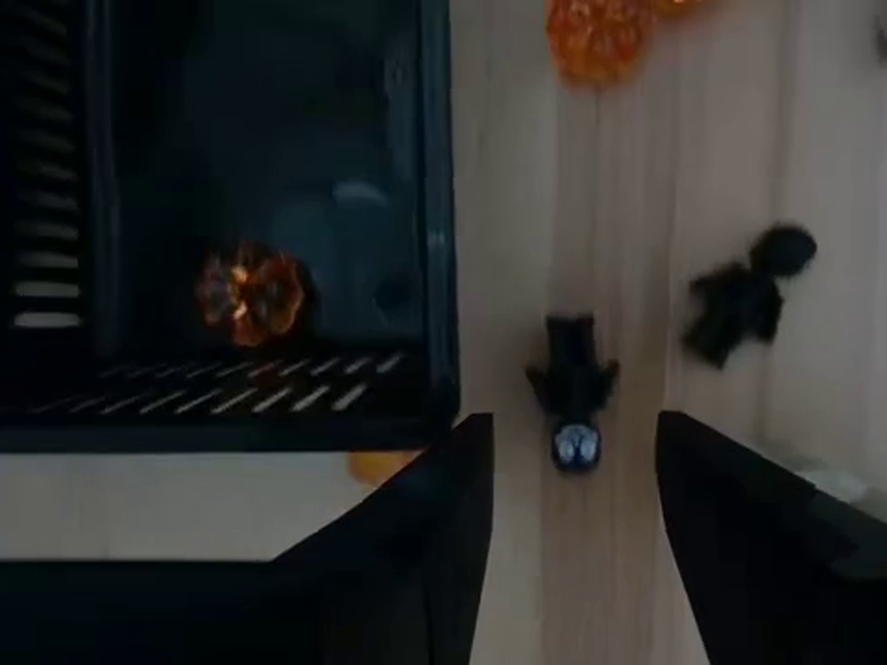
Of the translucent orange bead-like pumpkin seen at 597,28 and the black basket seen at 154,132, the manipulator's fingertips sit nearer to the translucent orange bead-like pumpkin.
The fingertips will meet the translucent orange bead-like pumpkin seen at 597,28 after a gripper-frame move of 0.8 cm right, 7.3 cm up and 5.3 cm forward.
